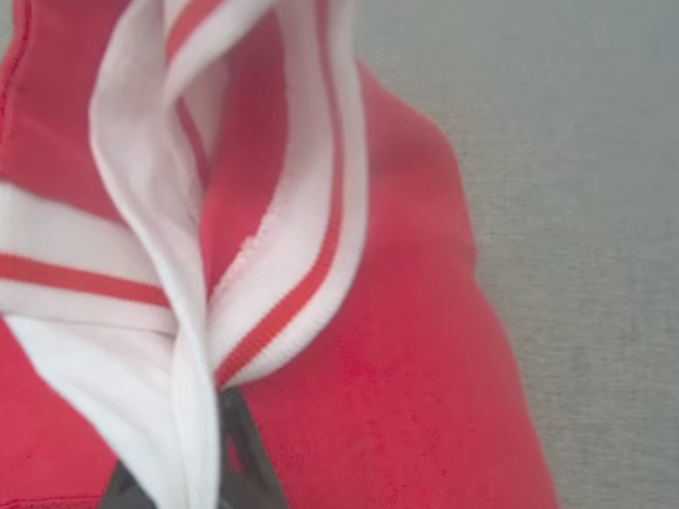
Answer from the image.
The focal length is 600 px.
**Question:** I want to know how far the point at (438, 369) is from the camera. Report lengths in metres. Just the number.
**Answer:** 0.173

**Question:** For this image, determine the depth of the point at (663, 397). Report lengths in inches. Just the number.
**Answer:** 7.6

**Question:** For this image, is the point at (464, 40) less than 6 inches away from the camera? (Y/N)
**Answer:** N

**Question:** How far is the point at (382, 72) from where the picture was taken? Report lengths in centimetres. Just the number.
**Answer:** 28.9

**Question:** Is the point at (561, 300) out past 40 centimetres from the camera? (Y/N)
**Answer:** N

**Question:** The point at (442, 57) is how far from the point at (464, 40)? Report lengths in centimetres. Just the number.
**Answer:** 1.5

